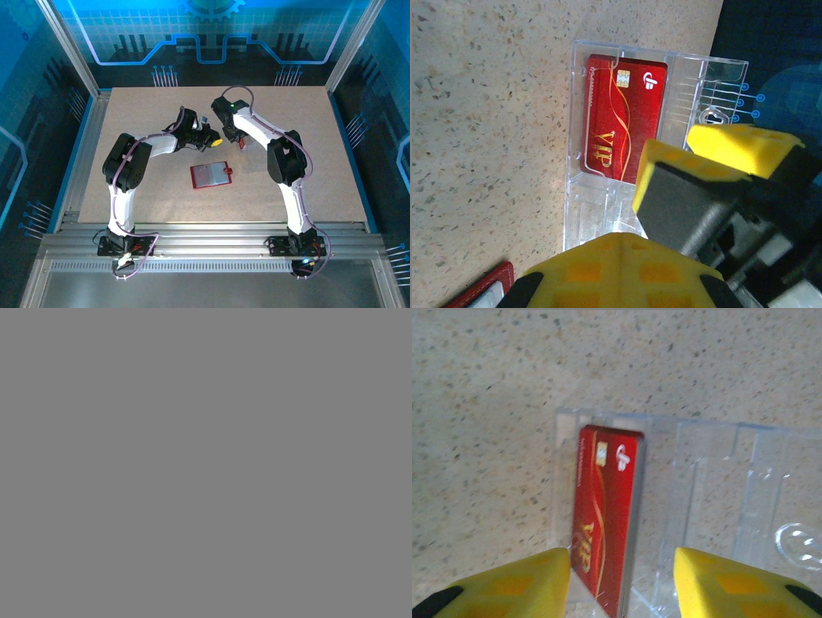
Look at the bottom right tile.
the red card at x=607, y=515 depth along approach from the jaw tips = 2.8 centimeters.
